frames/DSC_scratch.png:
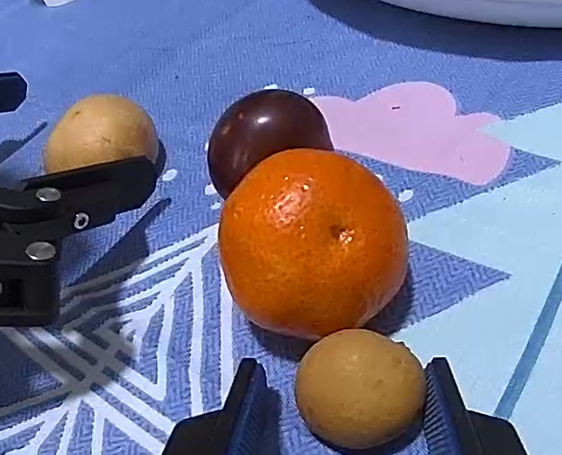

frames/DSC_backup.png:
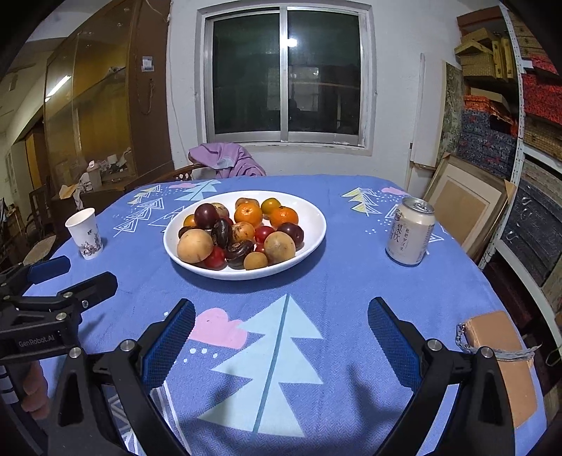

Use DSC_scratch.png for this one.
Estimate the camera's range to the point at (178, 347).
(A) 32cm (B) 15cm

(B)

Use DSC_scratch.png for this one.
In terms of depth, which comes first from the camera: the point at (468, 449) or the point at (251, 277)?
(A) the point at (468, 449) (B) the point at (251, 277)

(A)

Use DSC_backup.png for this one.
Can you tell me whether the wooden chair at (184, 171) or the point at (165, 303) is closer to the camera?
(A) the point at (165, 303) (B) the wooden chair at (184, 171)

(A)

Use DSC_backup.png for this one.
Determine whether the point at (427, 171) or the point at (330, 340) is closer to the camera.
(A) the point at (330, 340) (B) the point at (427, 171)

(A)

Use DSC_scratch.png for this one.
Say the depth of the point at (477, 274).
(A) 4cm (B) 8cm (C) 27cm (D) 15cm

(D)

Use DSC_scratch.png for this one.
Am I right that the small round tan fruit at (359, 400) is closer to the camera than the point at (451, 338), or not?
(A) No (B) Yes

(B)

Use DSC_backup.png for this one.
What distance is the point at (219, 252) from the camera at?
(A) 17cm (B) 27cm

(B)

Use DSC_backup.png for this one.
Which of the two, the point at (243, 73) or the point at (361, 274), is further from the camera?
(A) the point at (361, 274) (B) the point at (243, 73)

(B)

